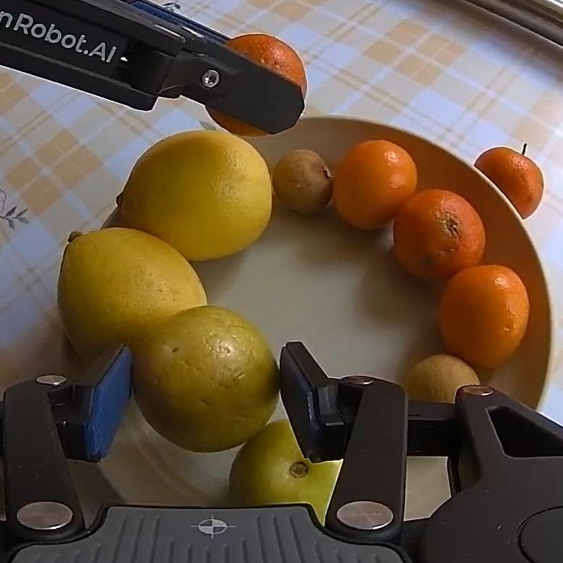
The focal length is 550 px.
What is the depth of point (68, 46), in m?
0.106
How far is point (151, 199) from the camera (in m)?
0.221
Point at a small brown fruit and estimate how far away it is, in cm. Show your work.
Location: (301, 178)
Opposite edges: (302, 149), (302, 214)
Apparent span = 214 - 149 = 65 px
True span ≈ 2.9 cm
Distance from the camera = focal length * true span / apparent span = 550 * 2.9 / 65 = 24.5 cm
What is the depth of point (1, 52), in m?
0.100
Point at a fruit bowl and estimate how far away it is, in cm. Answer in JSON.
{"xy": [322, 283], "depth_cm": 23.5}
